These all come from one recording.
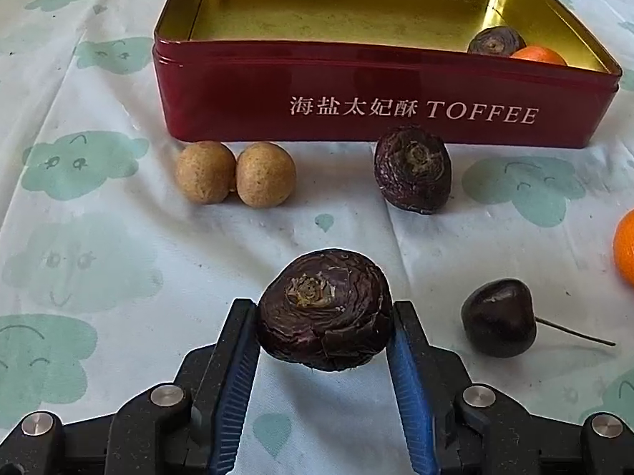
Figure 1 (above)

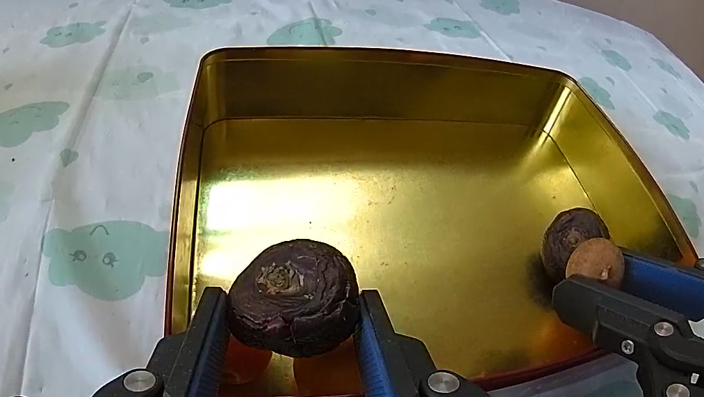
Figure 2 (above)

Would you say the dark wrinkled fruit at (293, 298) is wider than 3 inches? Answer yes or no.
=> No
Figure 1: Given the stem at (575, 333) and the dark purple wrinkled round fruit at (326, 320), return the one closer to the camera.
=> The dark purple wrinkled round fruit
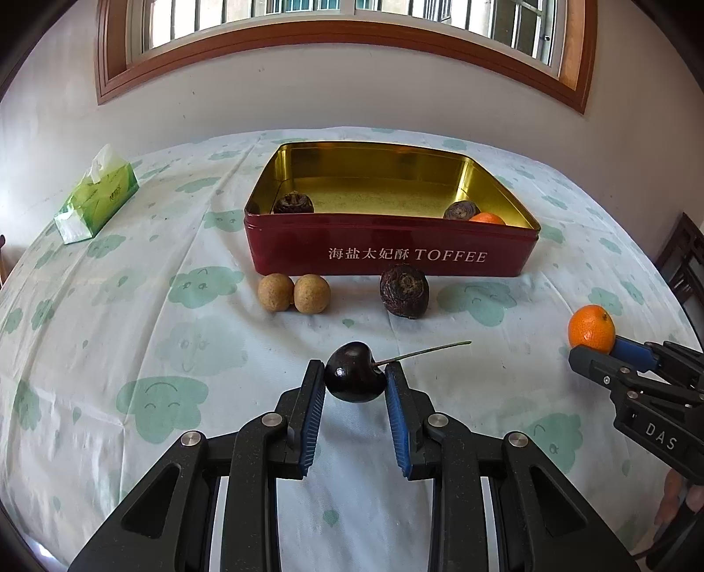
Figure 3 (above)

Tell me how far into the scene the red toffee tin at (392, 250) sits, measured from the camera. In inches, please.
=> About 7.3 inches
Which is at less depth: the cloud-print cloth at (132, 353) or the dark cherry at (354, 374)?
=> The dark cherry
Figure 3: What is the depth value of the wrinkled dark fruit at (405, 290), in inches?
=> About 6.6 inches
